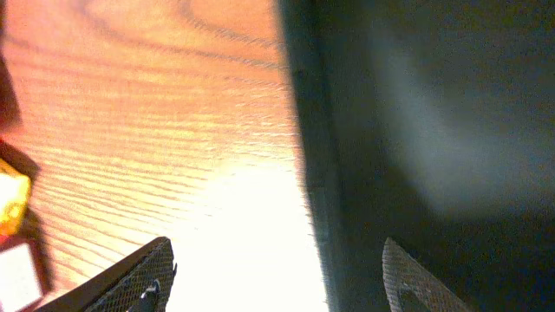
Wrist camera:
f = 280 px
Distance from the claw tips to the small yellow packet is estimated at 274 mm.
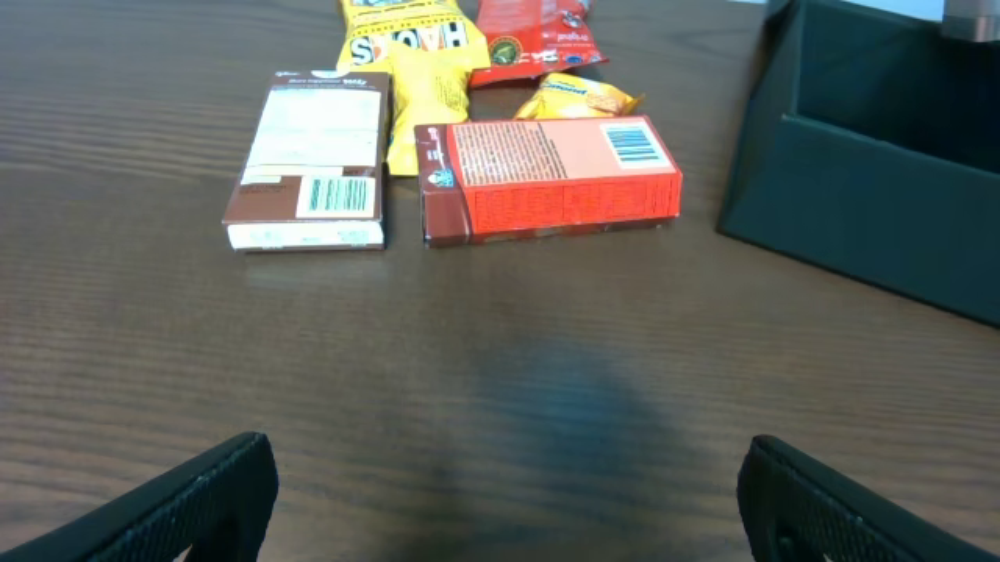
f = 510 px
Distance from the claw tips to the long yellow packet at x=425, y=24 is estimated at 371 mm.
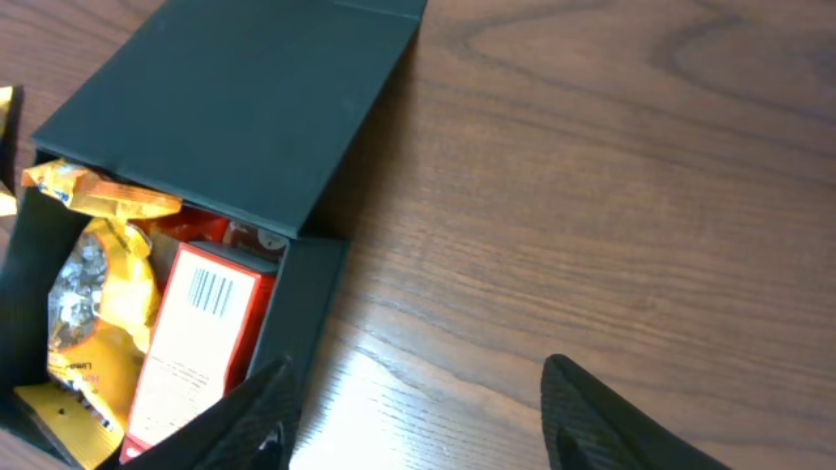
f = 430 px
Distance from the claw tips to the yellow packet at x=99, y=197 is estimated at 255 mm.
